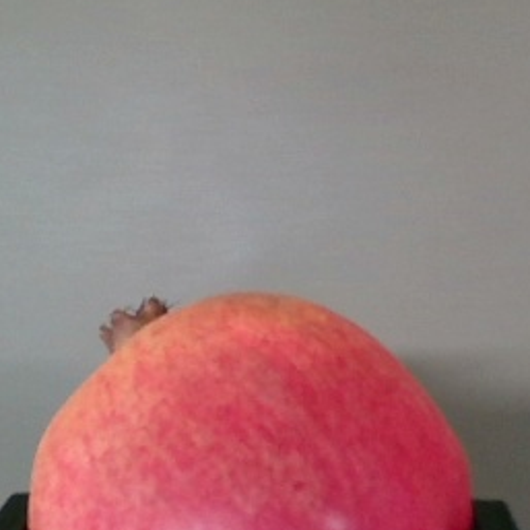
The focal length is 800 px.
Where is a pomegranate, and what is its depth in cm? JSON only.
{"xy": [252, 510], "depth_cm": 11.8}
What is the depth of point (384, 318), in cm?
27.3
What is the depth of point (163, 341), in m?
0.141
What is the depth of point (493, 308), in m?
0.270
